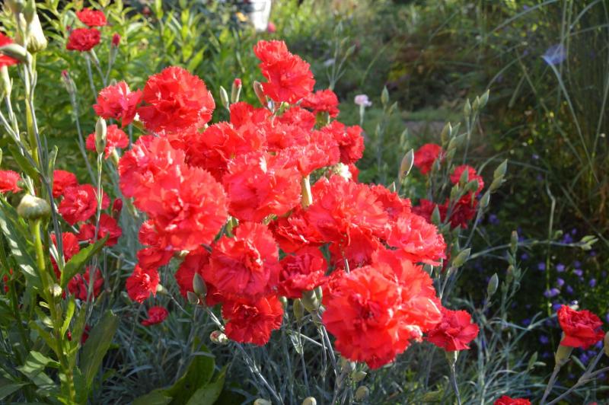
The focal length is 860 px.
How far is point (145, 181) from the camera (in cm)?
47.6
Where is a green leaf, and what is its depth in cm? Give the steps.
Pixel: (97, 346)
Opposite edges: (87, 390), (111, 311)
Apparent size = sqrt((111 - 87)^2 + (390 - 311)^2) = 83 px
Actual size: about 5.7 cm
Depth = focal length * actual size / apparent size = 860 * 5.7 / 83 = 59.1 cm
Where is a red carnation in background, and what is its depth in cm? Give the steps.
Pixel: (244, 263)
Opposite edges: (223, 295), (268, 228)
Apparent size = sqrt((268 - 223)^2 + (295 - 228)^2) = 81 px
Actual size: about 4.5 cm
Depth = focal length * actual size / apparent size = 860 * 4.5 / 81 = 47.8 cm
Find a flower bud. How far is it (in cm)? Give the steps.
Pixel: (100, 135)
Opposite edges: (100, 117), (100, 154)
Apparent size = 154 - 117 = 37 px
Actual size: about 2.5 cm
Depth = focal length * actual size / apparent size = 860 * 2.5 / 37 = 58.1 cm
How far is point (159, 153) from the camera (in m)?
0.488
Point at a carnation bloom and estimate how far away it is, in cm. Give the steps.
Pixel: (381, 310)
Opposite edges: (336, 345), (427, 275)
Apparent size = sqrt((427 - 336)^2 + (345 - 275)^2) = 115 px
Actual size: about 6.1 cm
Depth = focal length * actual size / apparent size = 860 * 6.1 / 115 = 45.6 cm
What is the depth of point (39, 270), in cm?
53.6
